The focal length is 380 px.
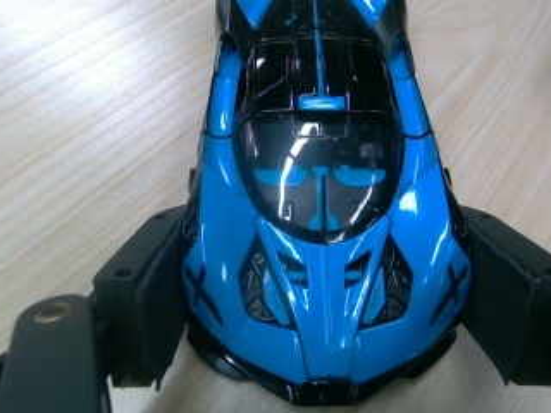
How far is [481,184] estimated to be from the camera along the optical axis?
0.121m

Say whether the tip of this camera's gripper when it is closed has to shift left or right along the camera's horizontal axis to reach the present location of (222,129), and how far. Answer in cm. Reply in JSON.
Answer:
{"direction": "left", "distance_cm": 2.5}

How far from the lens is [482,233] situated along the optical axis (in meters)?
0.076

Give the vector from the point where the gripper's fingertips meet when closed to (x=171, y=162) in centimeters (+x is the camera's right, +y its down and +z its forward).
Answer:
(-4.7, -2.2, 1.4)

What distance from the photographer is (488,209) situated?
0.116 metres

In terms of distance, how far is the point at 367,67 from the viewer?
0.091m

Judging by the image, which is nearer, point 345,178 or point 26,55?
point 345,178

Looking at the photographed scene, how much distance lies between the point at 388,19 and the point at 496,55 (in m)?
0.076

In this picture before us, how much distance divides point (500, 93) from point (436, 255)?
10.1 centimetres

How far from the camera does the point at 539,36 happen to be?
0.159m

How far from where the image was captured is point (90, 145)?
0.432ft

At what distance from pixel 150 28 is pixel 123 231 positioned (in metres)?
0.100

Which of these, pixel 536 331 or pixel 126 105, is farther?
pixel 126 105

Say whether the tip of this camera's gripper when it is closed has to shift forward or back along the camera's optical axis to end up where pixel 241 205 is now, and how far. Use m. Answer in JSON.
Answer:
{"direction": "back", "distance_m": 0.030}

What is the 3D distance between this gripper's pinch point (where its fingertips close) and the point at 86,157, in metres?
0.082

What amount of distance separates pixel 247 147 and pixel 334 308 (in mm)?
41

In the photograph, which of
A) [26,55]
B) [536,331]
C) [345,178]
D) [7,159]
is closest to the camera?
[536,331]

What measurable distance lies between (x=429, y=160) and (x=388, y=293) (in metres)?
0.033

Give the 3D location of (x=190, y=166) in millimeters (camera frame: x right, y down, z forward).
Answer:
(-29, -14, 127)

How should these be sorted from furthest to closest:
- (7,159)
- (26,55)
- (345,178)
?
(26,55) → (7,159) → (345,178)

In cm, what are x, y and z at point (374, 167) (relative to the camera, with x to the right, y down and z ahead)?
(2.2, -0.9, 8.4)

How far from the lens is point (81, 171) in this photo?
126mm

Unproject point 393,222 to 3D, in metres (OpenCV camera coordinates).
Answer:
(0.025, 0.004, 0.080)

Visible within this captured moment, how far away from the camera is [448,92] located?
0.143m

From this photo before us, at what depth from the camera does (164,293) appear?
0.071m

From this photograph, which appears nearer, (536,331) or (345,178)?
(536,331)

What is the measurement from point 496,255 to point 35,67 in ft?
0.574
